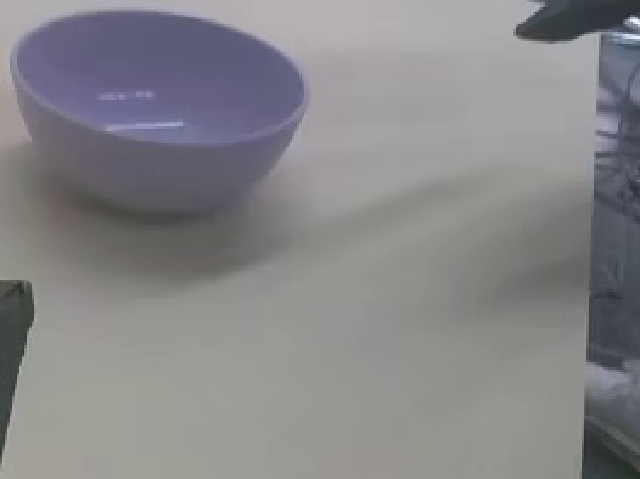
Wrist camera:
the bowl seen at (159, 108) to the spot at pixel (512, 412) dist: 0.23 m
the spot at pixel (368, 220) depth (from camera): 0.43 m
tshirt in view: false
